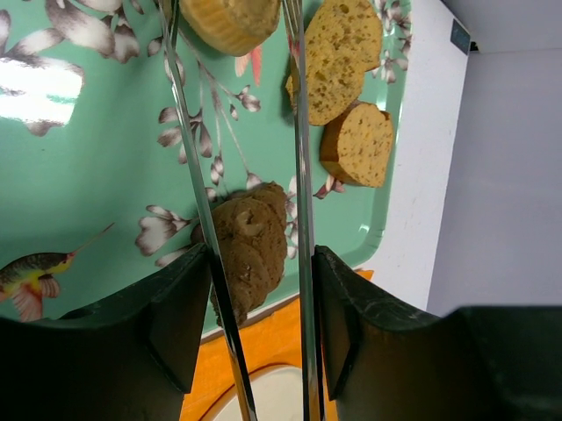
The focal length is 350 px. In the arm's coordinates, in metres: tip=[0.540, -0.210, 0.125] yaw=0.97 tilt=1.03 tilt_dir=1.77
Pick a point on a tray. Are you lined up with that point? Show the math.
Tray: at (88, 174)
Where the gripper would land if lowered straight down: (145, 218)
Gap right in the picture ≈ -0.030 m
Gap up in the picture ≈ 0.029 m
Picture right, in the arm's axes = (cos(yaw), sin(yaw)) = (cos(0.97), sin(0.97)) = (0.565, 0.825)
Picture up, in the arm's axes = (-sin(yaw), cos(yaw)) = (-0.825, 0.565)
Move = gap right * picture right + gap up * picture up = -0.030 * (0.565, 0.825) + 0.029 * (-0.825, 0.565) = (-0.041, -0.008) m
Target = tip + move = (0.540, -0.210) + (-0.041, -0.008) = (0.499, -0.218) m
Distance to move = sqrt((-0.041)^2 + (-0.008)^2) = 0.042 m
Lined up (within 0.02 m)? 0.042 >= 0.02, so no
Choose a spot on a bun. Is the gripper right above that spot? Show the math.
Bun: at (234, 17)
Where the gripper would land if lowered straight down: (145, 218)
Gap right in the picture ≈ 0.035 m
Gap up in the picture ≈ 0.111 m
Picture right, in the arm's axes = (cos(yaw), sin(yaw)) = (cos(0.97), sin(0.97)) = (0.565, 0.825)
Picture up, in the arm's axes = (-sin(yaw), cos(yaw)) = (-0.825, 0.565)
Move = gap right * picture right + gap up * picture up = 0.035 * (0.565, 0.825) + 0.111 * (-0.825, 0.565) = (-0.072, 0.092) m
Target = tip + move = (0.540, -0.210) + (-0.072, 0.092) = (0.468, -0.118) m
Distance to move = sqrt((-0.072)^2 + 0.092^2) = 0.117 m
Lined up (within 0.02 m)? 0.117 >= 0.02, so no
